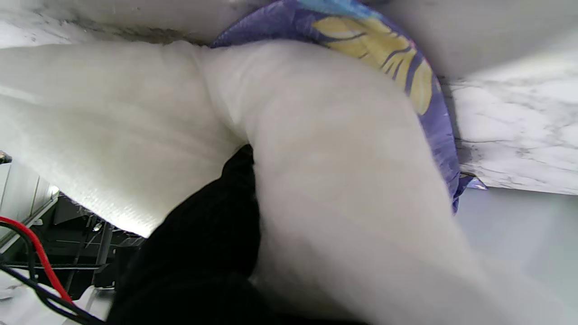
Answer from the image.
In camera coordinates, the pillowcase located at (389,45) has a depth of 8.2 centimetres.
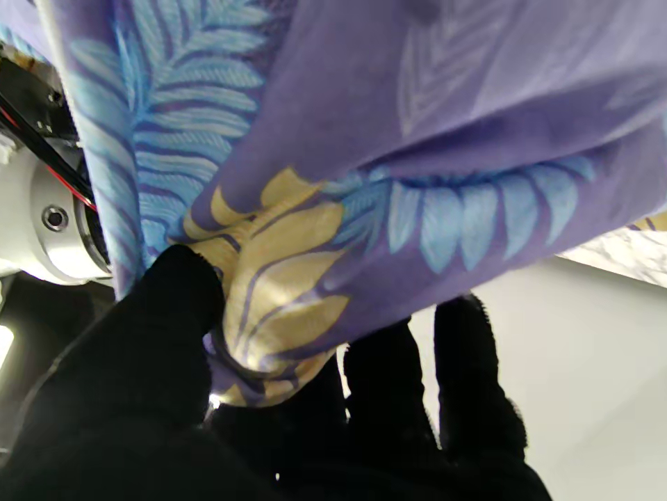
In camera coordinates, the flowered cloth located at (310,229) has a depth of 9.1 centimetres.
